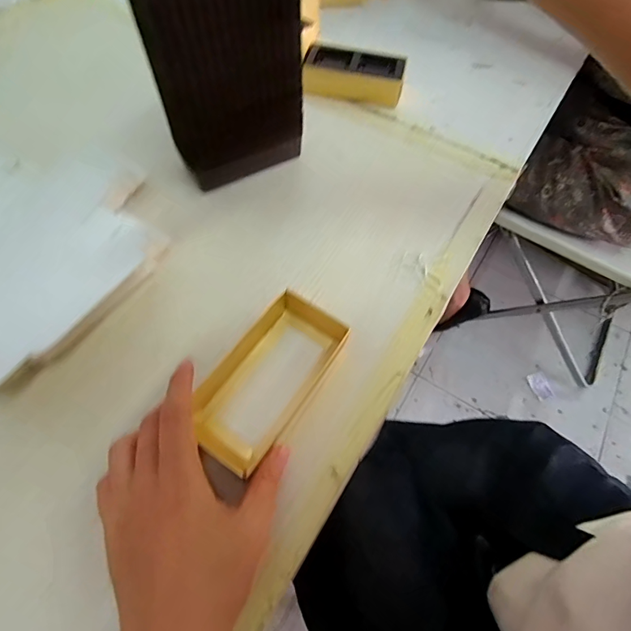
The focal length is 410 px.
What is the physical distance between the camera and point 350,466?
26.9 centimetres

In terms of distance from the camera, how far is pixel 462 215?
0.38m

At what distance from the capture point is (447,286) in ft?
1.11

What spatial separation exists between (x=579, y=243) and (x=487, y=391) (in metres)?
0.44

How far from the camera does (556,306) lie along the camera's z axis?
0.88 m

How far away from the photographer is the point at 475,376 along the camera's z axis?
106.7 cm

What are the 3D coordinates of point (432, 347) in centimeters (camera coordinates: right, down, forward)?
(31.1, 8.4, 109.2)

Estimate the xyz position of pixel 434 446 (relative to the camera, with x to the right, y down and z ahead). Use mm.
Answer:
(128, 139, 445)

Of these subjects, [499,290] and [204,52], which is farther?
[499,290]

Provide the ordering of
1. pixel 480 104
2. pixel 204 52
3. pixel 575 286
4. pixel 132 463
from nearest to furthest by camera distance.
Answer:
pixel 132 463, pixel 204 52, pixel 480 104, pixel 575 286

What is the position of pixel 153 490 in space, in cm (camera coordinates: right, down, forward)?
(-8.3, 8.9, 21.7)

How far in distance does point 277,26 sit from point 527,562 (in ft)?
1.54

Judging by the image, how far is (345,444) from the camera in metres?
0.28

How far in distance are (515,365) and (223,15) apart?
41.80 inches

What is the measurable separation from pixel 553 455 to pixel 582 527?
0.275ft

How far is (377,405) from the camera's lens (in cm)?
29.4

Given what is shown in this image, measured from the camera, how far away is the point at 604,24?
0.622 ft

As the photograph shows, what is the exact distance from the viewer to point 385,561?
0.35 meters

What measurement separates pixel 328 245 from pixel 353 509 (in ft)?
0.78

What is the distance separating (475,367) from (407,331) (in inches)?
33.04

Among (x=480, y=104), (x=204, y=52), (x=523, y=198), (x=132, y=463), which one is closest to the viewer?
(x=132, y=463)

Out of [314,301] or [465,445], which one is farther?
[465,445]

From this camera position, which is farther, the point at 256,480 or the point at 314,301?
the point at 314,301
